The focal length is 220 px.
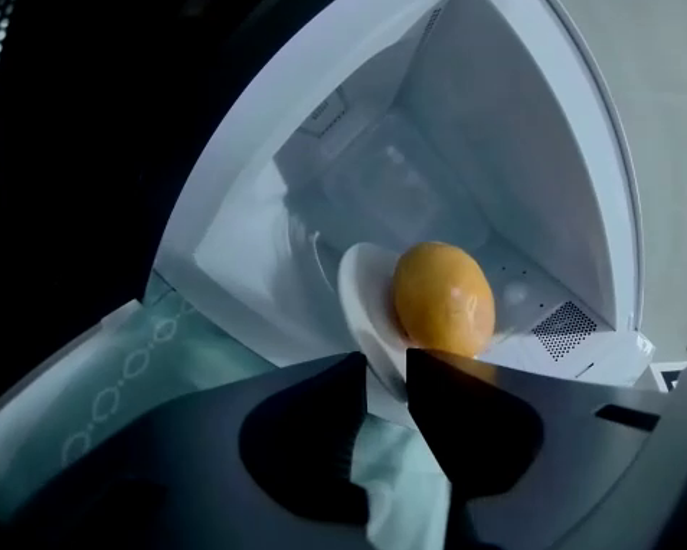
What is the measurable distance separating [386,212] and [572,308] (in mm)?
292

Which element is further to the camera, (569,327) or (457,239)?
(457,239)

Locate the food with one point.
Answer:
(444, 301)

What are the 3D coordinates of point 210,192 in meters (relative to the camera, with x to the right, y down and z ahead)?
(-0.064, -0.037, 0.094)

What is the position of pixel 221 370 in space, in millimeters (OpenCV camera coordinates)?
(-78, 61, 129)

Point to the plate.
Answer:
(362, 304)

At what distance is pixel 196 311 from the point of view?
137 mm

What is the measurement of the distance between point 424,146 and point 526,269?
0.774 ft

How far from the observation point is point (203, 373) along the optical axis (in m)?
0.12

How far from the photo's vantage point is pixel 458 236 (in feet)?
1.12

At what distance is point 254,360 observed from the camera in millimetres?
149

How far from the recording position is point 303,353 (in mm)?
146

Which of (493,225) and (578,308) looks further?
(493,225)

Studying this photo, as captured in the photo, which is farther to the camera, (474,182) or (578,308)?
(474,182)

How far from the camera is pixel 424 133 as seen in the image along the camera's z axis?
0.26 metres

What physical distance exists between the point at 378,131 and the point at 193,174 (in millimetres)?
281

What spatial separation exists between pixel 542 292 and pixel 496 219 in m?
0.14

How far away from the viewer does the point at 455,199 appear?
0.31 meters

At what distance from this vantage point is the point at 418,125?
0.25m
